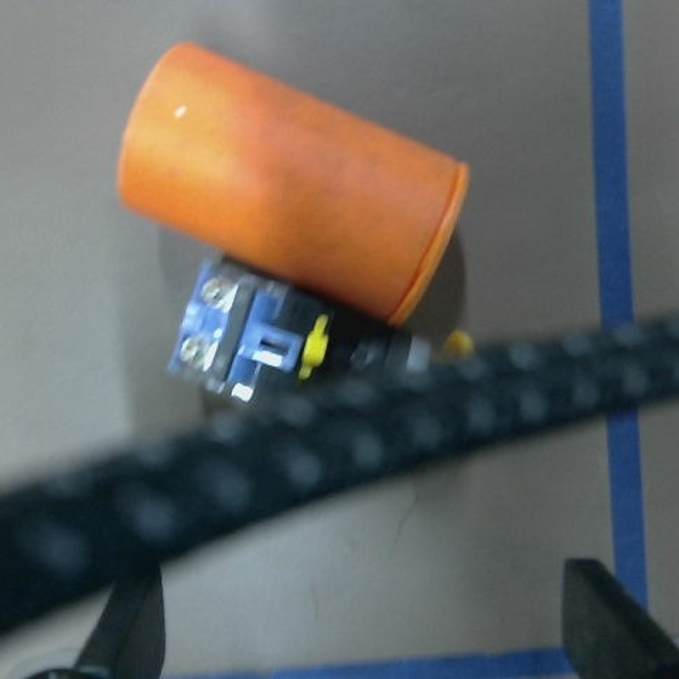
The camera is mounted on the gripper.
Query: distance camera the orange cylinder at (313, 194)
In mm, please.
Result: Roughly 154 mm from the viewpoint.
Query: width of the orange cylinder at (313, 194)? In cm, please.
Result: Best guess: 4.4 cm.
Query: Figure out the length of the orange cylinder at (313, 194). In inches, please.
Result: around 3.1 in
